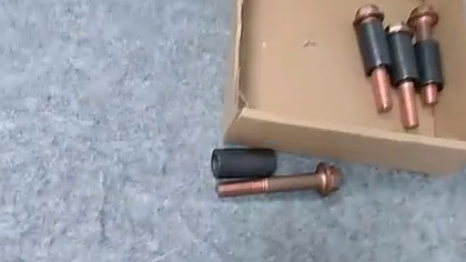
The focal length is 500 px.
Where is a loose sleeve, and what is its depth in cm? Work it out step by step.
Position in the image: (243, 162)
Edges: (211, 163), (276, 163)
Span in the image = 276 - 211 = 65 px
Physical span: about 3.9 cm
Depth = focal length * physical span / span in the image = 500 * 3.9 / 65 = 30.0 cm
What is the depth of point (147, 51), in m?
0.334
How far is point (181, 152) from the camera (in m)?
0.313
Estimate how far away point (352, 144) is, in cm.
29.9
